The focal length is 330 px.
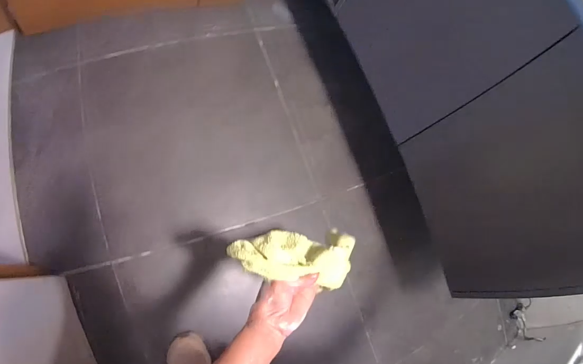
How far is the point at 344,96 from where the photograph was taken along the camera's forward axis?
98.0 centimetres

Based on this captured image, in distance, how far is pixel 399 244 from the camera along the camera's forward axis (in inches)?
38.67

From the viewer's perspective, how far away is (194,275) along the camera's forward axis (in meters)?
0.811

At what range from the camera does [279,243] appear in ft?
1.382

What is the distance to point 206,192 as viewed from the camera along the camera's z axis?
887mm

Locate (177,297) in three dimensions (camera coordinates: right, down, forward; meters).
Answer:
(-0.293, 0.308, 0.781)

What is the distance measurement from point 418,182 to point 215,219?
0.532 m

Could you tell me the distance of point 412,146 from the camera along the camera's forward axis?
72.4 centimetres

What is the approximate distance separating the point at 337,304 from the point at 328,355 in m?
0.162

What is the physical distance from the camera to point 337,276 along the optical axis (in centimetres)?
44.8

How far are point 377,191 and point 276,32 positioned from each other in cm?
63.6

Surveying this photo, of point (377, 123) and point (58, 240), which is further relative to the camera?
point (377, 123)

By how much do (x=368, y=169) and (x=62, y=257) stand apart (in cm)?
92.5

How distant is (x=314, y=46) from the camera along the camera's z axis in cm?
103.5

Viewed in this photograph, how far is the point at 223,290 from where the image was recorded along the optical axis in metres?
0.822

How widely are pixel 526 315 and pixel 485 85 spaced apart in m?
1.158

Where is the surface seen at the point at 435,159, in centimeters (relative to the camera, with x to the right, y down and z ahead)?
(31.7, -4.3, 66.7)

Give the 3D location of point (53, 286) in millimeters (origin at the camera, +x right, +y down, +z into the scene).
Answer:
(-566, 275, 605)

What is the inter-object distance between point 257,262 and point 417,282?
30.69 inches

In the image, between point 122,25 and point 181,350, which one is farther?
point 122,25
